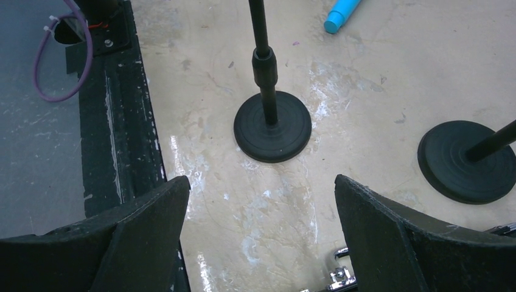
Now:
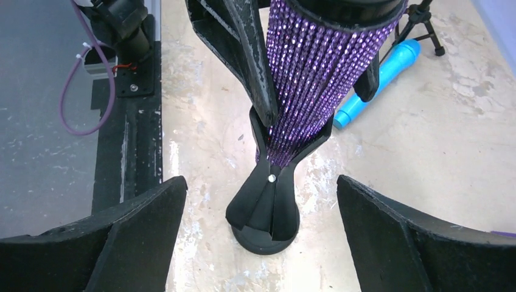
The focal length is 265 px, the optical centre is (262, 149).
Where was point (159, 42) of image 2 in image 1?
[128, 1]
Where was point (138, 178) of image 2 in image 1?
[128, 126]
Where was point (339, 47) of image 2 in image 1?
moved
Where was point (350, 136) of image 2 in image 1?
[348, 38]
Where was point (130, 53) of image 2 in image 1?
[98, 12]
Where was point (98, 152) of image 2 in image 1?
[81, 111]
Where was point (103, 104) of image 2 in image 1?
[79, 66]
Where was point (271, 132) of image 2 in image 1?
moved
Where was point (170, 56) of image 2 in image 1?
[142, 11]
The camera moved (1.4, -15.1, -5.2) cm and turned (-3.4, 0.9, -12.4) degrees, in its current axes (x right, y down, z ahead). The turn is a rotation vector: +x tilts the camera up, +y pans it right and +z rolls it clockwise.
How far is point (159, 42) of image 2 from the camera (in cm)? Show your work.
Match in image 1: (128, 1)
Lens distortion: small
With the camera's turn undone = (128, 1) rotated by (3.4, -0.9, 12.4) degrees = (156, -49)
Parallax in y = -49 − 42 = -91 px
Pixels from centre = -49 − 149 = -198 px
Depth = (focal length × move down − pixels from centre × move ahead) ÷ parallax = (265 × (-15.1) − (-198) × (-5.2)) ÷ (-91) = (-4001.5 − 1029.6) ÷ (-91) = -5031.1 ÷ (-91) = 55.3 cm
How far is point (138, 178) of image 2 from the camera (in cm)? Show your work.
Match in image 1: (128, 126)
Lens distortion: small
With the camera's turn undone = (128, 126) rotated by (3.4, -0.9, 12.4) degrees = (131, 81)
Parallax in y = 81 − 178 = -97 px
Pixels from centre = 81 − 149 = -68 px
Depth = (focal length × move down − pixels from centre × move ahead) ÷ parallax = (265 × (-15.1) − (-68) × (-5.2)) ÷ (-97) = (-4001.5 − 353.6) ÷ (-97) = -4355.1 ÷ (-97) = 44.9 cm
